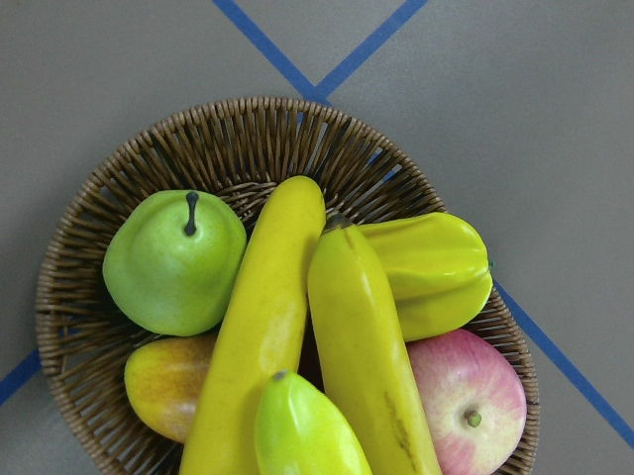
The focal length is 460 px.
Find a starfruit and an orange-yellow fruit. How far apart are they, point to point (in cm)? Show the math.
Starfruit: at (436, 267), depth ~ 21.3 cm
Orange-yellow fruit: at (163, 381), depth ~ 21.1 cm
Offset across the image ~ 13.7 cm
Depth offset = 21.3 - 21.1 = 0.2 cm
Total distance = sqrt(offset across the image**2 + depth offset**2) = sqrt(13.7**2 + 0.2**2) = 13.7 cm
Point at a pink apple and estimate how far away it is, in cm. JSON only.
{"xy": [472, 396], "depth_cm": 21.9}
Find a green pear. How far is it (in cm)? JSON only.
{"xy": [173, 261], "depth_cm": 20.0}
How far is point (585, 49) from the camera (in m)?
0.340
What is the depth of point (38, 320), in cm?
21.3
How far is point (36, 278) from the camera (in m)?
0.253
